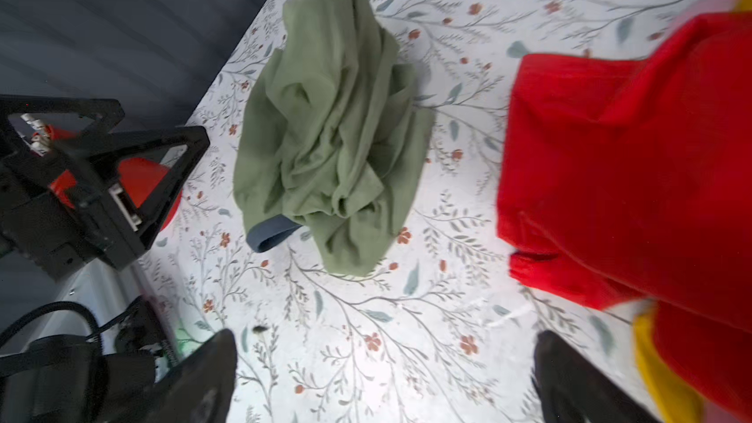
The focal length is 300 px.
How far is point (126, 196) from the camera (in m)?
0.164
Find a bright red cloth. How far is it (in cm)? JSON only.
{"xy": [663, 196], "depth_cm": 15.1}
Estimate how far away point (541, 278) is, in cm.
21.8
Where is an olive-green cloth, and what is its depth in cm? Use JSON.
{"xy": [335, 128], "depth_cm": 25.6}
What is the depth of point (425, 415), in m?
0.244
